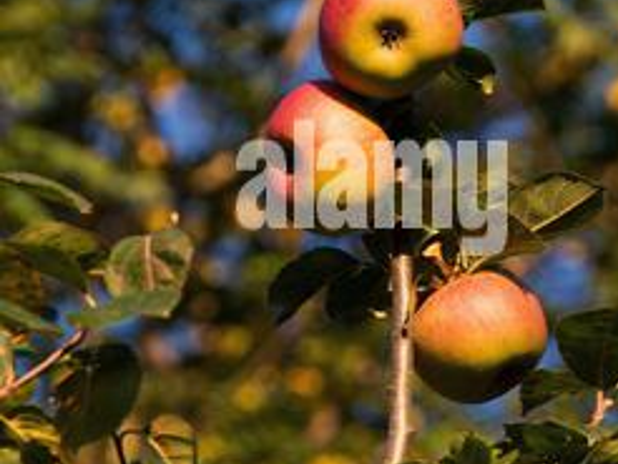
From the lens, the ripe apple at pixel (327, 154) is about 1.43 m away.
The range from the camera to the point at (443, 252) is 1.45 m.
From where the picture was taken, the thin twig at pixel (400, 249) is about 1.42 m away.
Looking through the camera, the cluster of apples is about 1.46 m away.
The camera sees the point at (584, 199) at a depth of 1.41 m.
